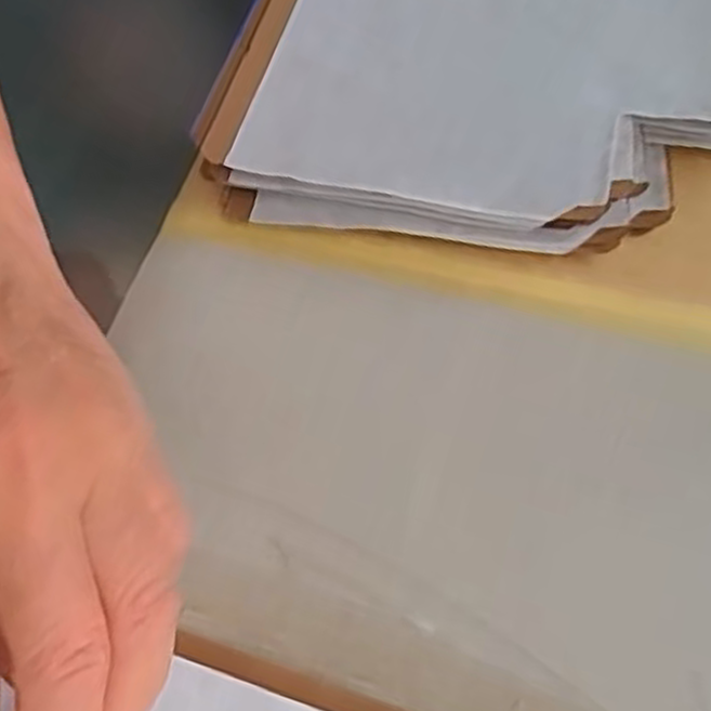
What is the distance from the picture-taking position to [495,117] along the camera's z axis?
29.4cm

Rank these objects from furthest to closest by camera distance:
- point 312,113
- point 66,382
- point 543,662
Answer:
point 312,113
point 543,662
point 66,382

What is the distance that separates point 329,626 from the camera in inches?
9.31

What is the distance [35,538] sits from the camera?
17.3cm

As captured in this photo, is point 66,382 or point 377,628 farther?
point 377,628

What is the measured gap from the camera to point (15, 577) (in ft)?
0.56

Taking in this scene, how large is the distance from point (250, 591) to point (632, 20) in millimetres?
248

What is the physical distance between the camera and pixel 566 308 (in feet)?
0.93

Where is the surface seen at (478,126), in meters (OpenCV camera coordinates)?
(0.043, -0.083, 0.292)

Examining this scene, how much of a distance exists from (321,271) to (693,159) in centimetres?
14.4

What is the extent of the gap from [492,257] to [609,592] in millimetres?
113

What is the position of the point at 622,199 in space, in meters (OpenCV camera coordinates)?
(0.090, -0.054, 0.286)

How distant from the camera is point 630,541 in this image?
24.4cm

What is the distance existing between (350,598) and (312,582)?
1.2 centimetres

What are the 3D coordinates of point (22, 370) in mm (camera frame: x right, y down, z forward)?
(-76, 3, 182)

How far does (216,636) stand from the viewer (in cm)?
23.5

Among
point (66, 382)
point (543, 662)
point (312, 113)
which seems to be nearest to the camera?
point (66, 382)

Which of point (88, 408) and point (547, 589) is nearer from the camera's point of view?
point (88, 408)

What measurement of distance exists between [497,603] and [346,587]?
0.04 m

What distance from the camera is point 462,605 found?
0.786 ft

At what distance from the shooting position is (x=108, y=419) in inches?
7.76

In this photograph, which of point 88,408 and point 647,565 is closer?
point 88,408

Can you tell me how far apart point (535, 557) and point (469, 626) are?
27 millimetres
